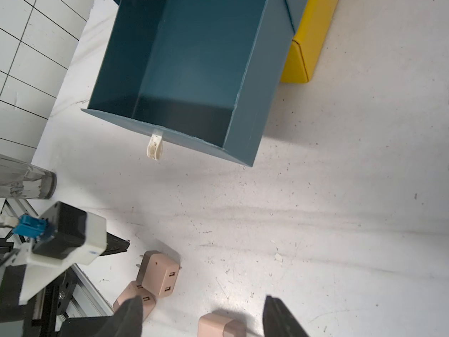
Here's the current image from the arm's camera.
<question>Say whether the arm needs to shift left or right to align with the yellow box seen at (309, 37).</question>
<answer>right</answer>
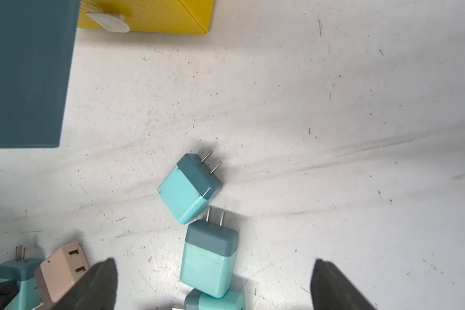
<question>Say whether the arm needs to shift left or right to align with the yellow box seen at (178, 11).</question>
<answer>left</answer>
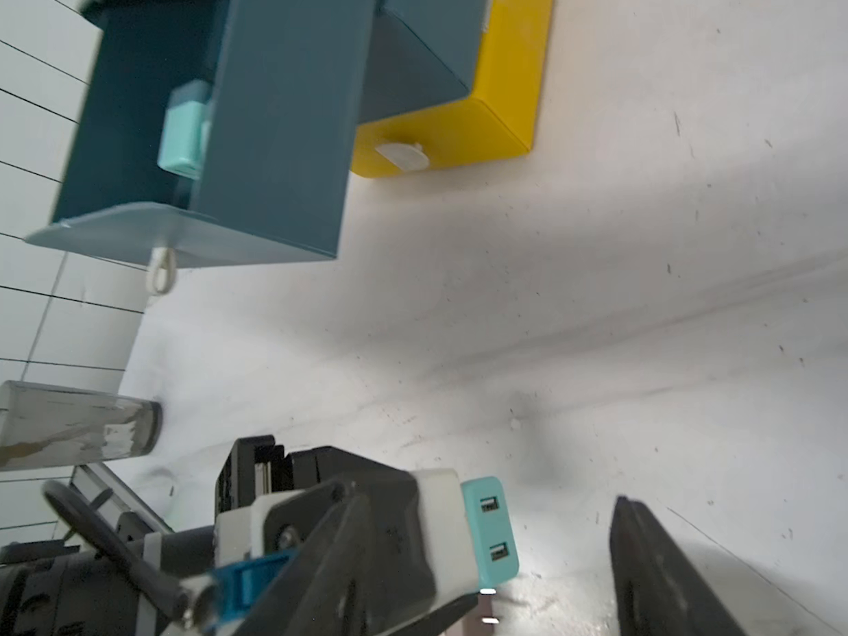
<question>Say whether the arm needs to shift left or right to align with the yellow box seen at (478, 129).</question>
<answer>left</answer>
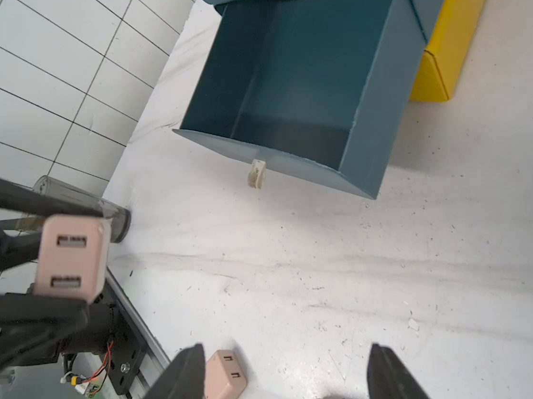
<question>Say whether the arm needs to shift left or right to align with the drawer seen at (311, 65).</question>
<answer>right</answer>
